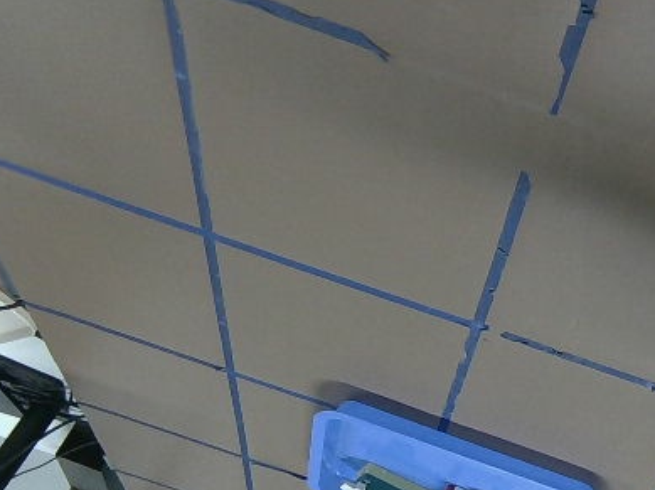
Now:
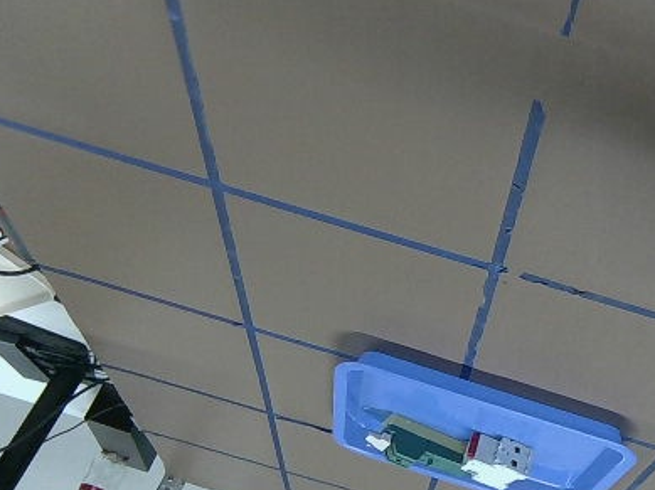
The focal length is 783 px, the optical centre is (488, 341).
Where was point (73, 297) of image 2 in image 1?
[54, 333]
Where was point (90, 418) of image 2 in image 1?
[61, 455]
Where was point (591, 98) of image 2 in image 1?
[575, 173]
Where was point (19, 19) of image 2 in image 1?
[28, 69]
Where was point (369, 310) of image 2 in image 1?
[351, 361]
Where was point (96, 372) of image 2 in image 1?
[71, 409]
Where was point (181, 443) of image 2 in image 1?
[151, 484]
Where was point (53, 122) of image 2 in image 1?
[51, 166]
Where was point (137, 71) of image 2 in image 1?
[139, 124]
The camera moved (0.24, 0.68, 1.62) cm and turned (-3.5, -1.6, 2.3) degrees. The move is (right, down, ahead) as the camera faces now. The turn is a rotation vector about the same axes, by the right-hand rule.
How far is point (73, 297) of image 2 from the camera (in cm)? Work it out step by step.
Same point in image 1: (54, 333)
Lens distortion: small
Corrected for the turn = (54, 333) rotated by (3.5, 1.6, -2.3) degrees = (80, 302)
Parallax in x = 80 - 73 = 7 px, too small to triangulate
Depth ~ 89.1 cm
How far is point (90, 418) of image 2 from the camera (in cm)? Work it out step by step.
Same point in image 1: (61, 455)
Lens distortion: small
Corrected for the turn = (61, 455) rotated by (3.5, 1.6, -2.3) degrees = (96, 421)
Parallax in x = 96 - 90 = 6 px, too small to triangulate
Depth ~ 132.8 cm
